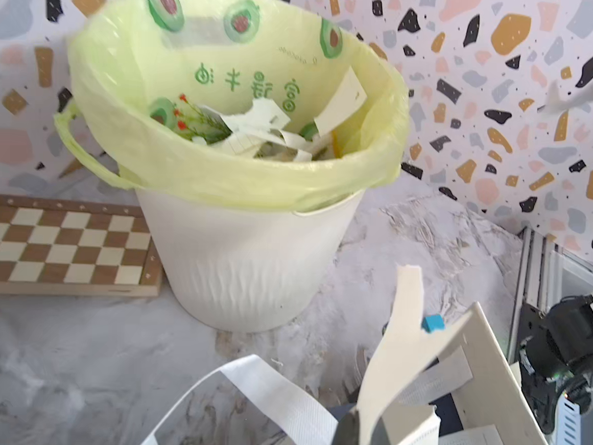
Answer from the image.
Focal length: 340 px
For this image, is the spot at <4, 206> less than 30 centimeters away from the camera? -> No
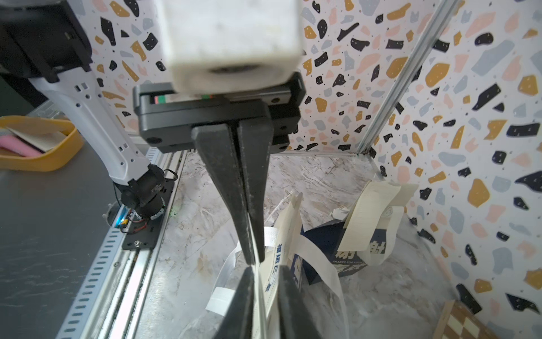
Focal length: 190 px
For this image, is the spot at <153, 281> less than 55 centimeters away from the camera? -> Yes
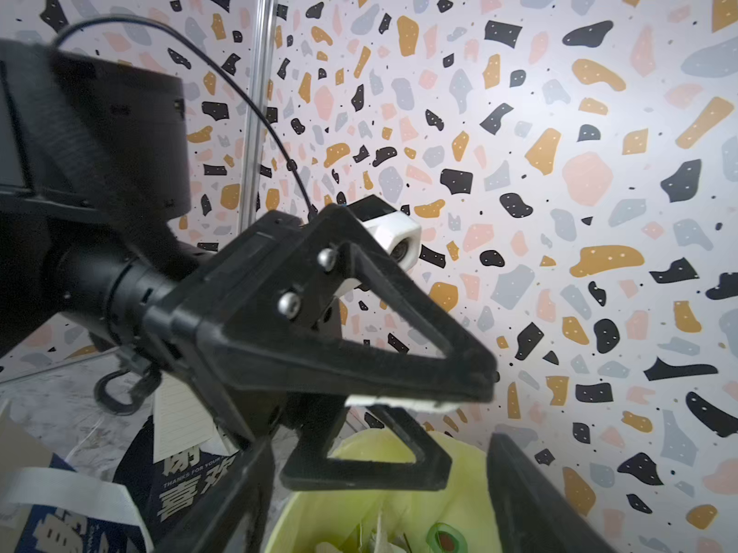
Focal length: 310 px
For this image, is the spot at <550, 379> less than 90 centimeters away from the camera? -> Yes
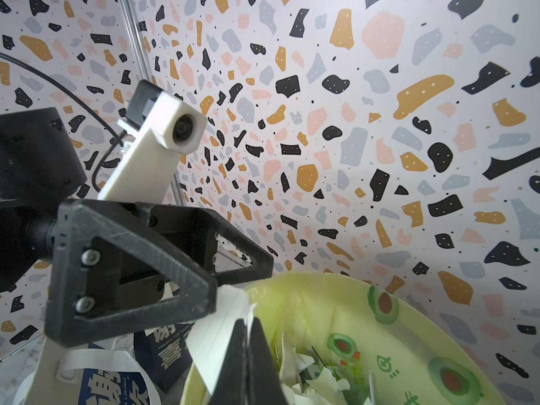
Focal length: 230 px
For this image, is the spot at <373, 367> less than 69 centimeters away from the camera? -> Yes
